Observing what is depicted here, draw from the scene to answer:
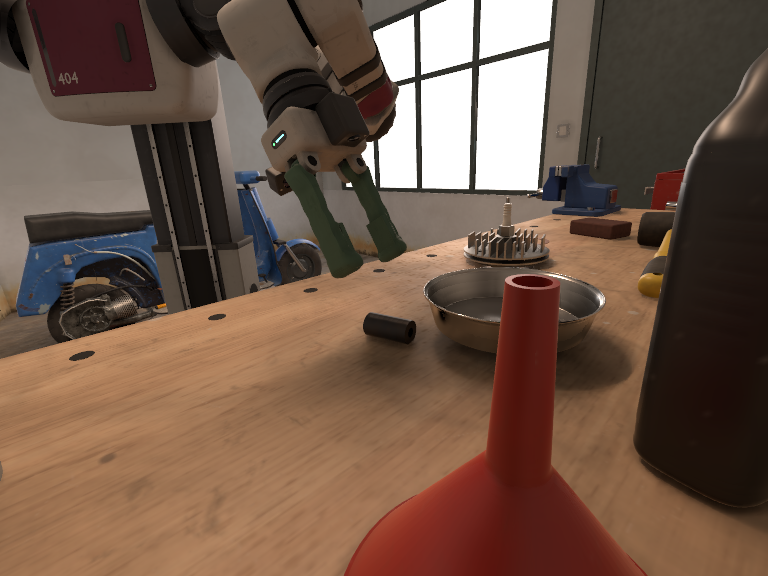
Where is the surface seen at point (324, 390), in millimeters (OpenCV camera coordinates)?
(-43, 74, 271)

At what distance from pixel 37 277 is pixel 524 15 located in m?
3.440

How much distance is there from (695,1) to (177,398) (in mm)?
2888

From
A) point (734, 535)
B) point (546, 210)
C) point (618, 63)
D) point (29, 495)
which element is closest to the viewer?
point (734, 535)

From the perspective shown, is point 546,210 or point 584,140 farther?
point 546,210

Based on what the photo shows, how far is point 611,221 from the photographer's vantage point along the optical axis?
72.6cm

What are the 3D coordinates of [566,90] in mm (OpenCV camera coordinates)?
(1219, -1319, 2522)

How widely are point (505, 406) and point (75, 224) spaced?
263.0 centimetres

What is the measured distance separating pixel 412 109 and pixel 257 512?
151.48 inches

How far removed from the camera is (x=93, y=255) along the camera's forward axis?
215.0 cm

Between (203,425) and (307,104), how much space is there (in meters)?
0.248

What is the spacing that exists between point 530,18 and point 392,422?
3249mm

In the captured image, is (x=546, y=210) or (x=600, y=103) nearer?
(x=600, y=103)

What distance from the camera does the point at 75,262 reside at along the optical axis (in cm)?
210.2

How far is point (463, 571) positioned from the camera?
97 mm

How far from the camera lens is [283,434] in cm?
22.8

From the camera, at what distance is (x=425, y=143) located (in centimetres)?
355.1

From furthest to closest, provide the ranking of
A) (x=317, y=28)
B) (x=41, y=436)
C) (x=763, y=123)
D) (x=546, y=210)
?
(x=546, y=210), (x=317, y=28), (x=41, y=436), (x=763, y=123)

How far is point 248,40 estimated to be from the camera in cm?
30.9

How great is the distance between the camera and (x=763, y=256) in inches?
5.39

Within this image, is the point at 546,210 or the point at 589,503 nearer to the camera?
the point at 589,503

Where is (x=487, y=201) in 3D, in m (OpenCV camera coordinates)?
(0.866, -0.724, 3.160)

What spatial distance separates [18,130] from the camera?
2.933m
